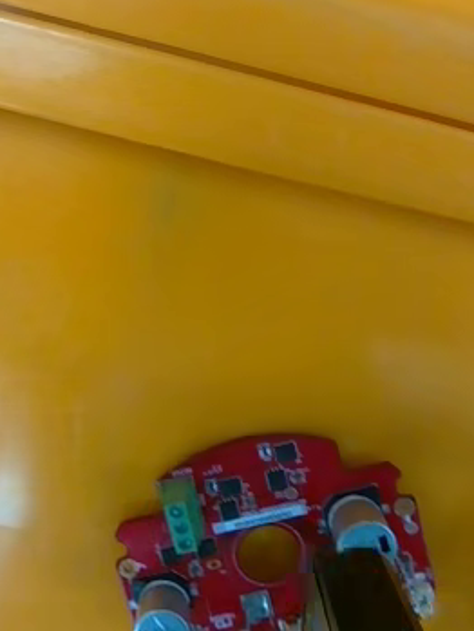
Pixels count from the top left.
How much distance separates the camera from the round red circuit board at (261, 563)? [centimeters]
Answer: About 22.6 cm.
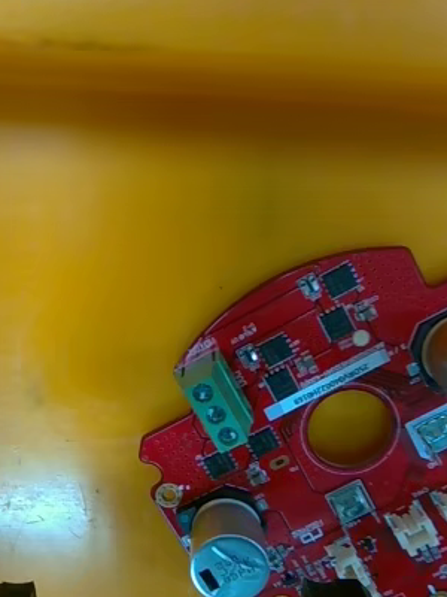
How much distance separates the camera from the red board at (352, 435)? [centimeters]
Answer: About 13.2 cm.
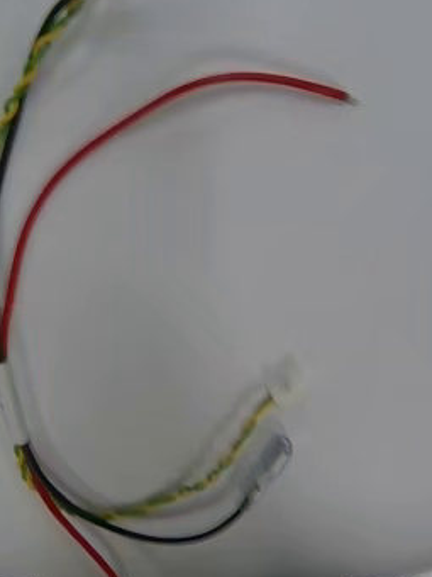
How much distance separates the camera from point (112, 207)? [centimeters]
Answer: About 15.3 cm.
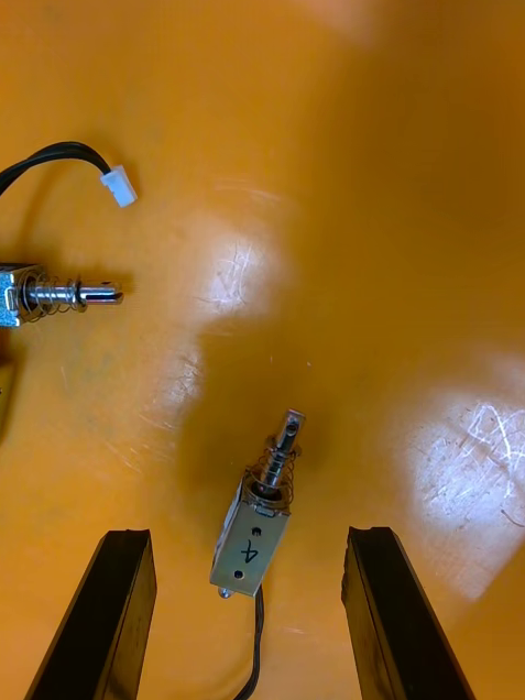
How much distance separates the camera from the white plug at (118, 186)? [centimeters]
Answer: About 9.7 cm.
